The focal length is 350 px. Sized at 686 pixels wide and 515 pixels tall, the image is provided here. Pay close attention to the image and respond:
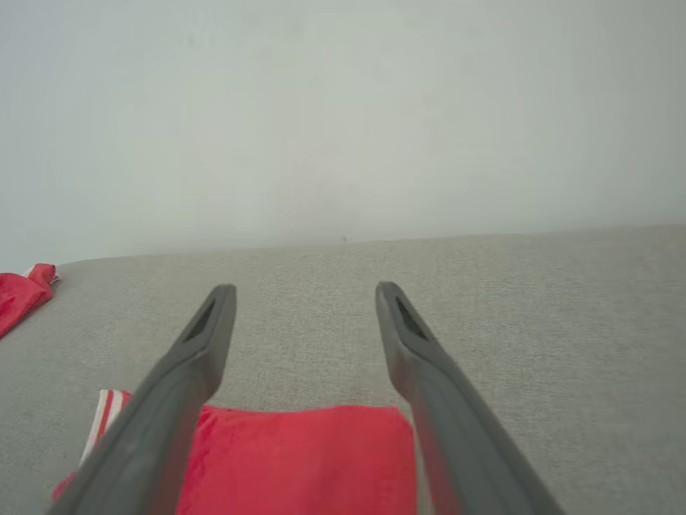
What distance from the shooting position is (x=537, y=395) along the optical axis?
236 millimetres

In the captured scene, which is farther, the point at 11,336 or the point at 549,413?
the point at 11,336

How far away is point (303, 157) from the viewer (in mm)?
529

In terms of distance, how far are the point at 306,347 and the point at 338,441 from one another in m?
0.087

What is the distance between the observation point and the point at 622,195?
1.651 feet

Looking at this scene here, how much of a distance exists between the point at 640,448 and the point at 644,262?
20.1 cm

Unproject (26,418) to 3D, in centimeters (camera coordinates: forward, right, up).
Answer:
(27.3, -27.2, -14.0)

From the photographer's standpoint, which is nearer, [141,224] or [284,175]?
[284,175]

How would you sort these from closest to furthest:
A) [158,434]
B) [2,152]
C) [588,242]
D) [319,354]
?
[158,434]
[319,354]
[588,242]
[2,152]

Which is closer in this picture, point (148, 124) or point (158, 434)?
point (158, 434)

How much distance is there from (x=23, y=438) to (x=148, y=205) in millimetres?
448

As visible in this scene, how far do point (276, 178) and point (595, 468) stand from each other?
0.497m

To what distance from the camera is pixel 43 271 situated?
19.33 inches

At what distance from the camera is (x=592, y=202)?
514 mm

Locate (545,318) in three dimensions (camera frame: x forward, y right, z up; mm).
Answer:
(289, 161, -49)

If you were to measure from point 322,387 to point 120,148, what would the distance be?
0.546 meters

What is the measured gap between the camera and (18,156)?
0.596 metres

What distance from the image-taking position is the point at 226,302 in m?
0.094

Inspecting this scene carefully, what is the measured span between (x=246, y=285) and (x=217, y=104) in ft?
0.946

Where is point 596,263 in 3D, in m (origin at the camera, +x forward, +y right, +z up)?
(0.342, 0.238, -0.006)

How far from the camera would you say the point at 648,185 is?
0.490m

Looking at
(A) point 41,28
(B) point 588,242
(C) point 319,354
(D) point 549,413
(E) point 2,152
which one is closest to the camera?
(D) point 549,413

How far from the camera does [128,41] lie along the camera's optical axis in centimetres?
46.0
